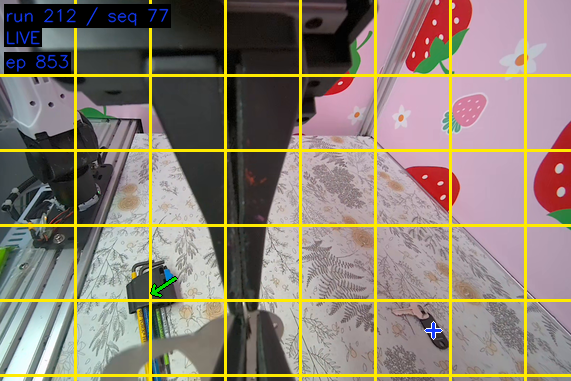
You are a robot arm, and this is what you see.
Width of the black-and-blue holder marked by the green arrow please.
My estimate is 6.1 centimeters.
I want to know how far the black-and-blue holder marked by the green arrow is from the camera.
Depth: 31.9 centimeters.
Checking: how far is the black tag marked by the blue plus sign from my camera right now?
It's 34.5 centimeters away.
